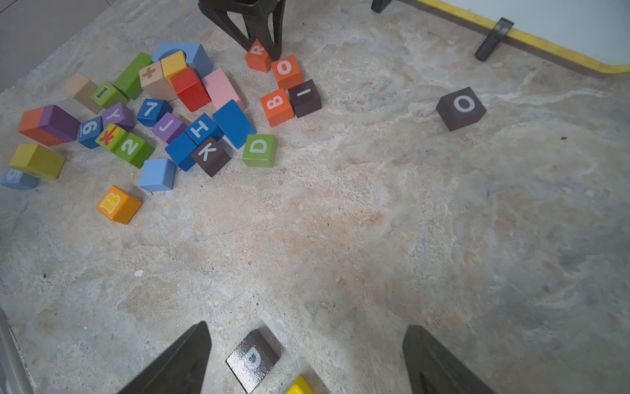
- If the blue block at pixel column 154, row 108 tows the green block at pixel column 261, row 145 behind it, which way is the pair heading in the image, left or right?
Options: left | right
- left
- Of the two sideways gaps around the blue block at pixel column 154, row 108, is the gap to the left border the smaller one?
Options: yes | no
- yes
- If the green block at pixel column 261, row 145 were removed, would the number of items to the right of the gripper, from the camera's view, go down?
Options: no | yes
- no
